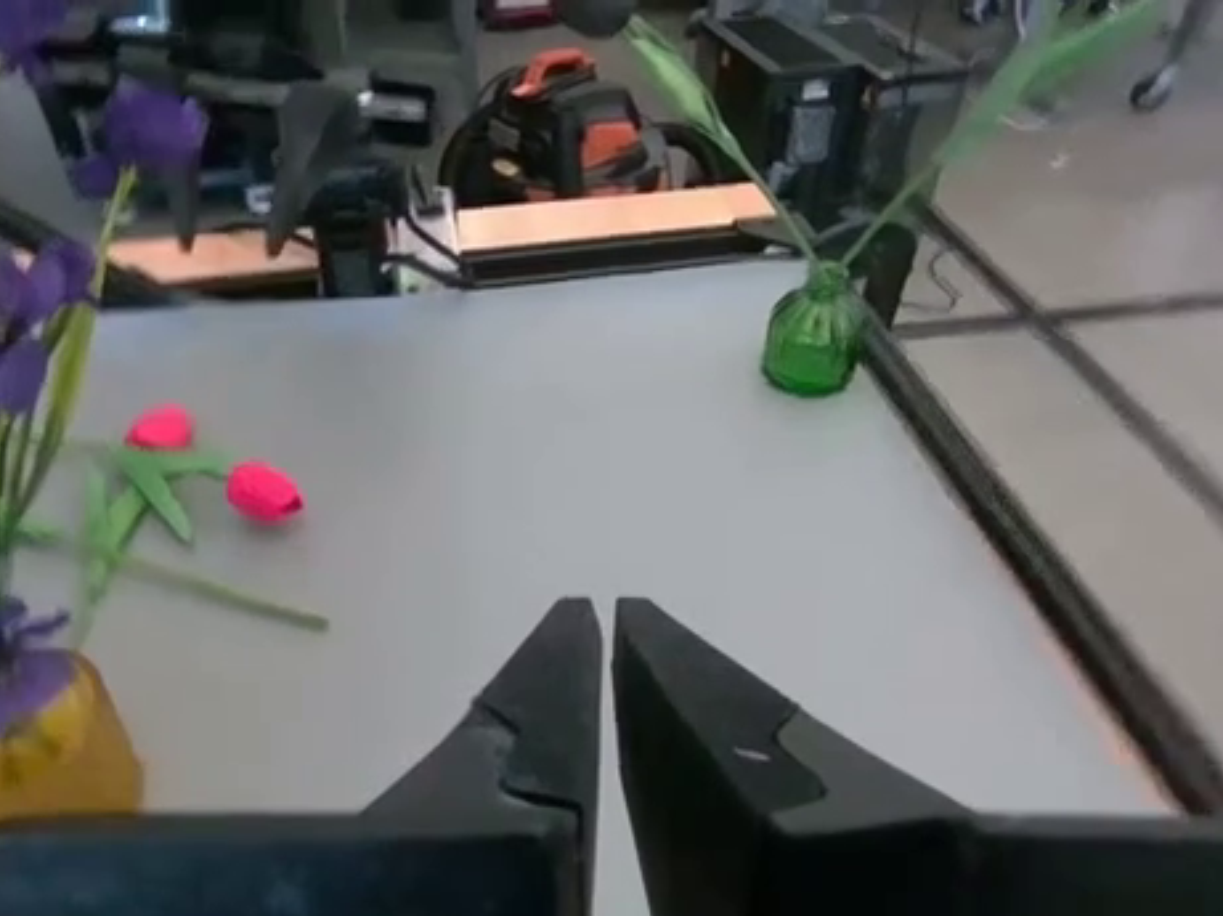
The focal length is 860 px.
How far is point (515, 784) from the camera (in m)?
0.061
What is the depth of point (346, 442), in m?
0.568
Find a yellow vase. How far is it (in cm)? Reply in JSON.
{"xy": [62, 768], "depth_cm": 33.7}
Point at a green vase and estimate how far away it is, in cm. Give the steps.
Pixel: (810, 349)
Edge pixels: (803, 395), (826, 264)
Span in the image = sqrt((826 - 803)^2 + (395 - 264)^2) = 133 px
True span ≈ 8.8 cm
Depth = focal length * true span / span in the image = 860 * 8.8 / 133 = 56.9 cm
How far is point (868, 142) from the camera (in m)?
2.097
